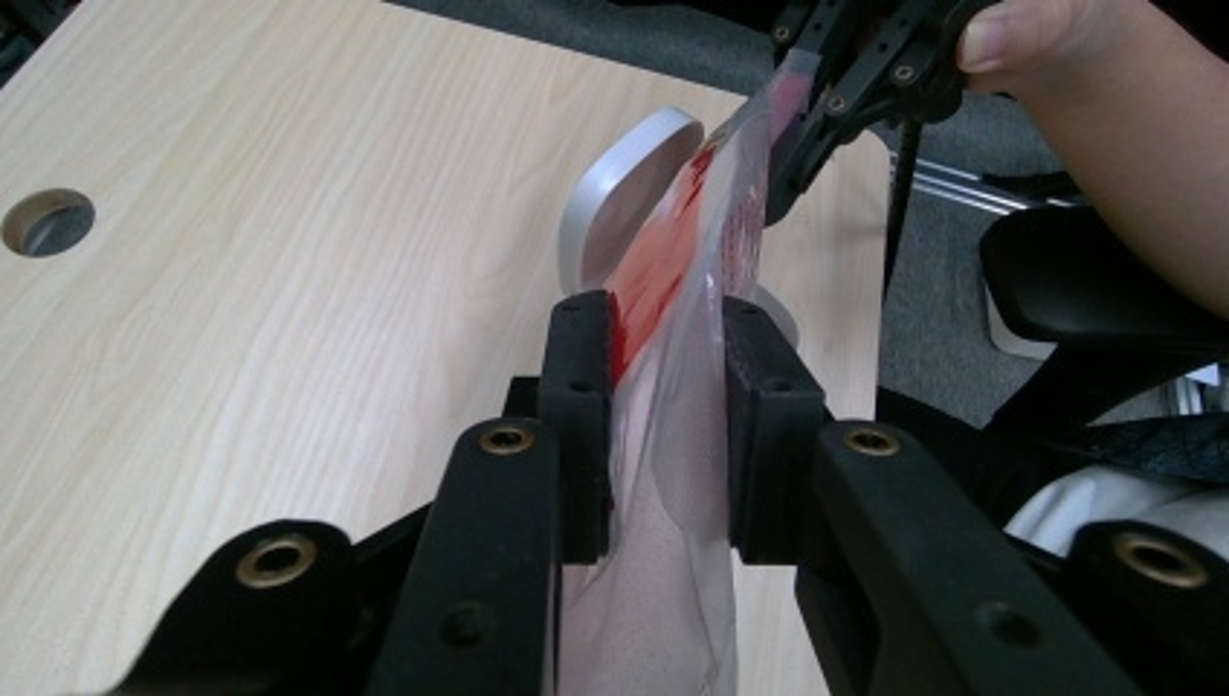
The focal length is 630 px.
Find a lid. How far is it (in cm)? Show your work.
Pixel: (624, 187)
Edge pixels: (559, 279), (675, 109)
Size in pixels = √((675 - 559)² + (279 - 109)²) = 206 px
Physical size ≈ 7.4 cm
Depth = focal length · physical size / size in pixels = 630 · 7.4 / 206 = 22.6 cm
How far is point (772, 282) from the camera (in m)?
0.412
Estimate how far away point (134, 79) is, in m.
0.427
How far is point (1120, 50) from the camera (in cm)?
27.4
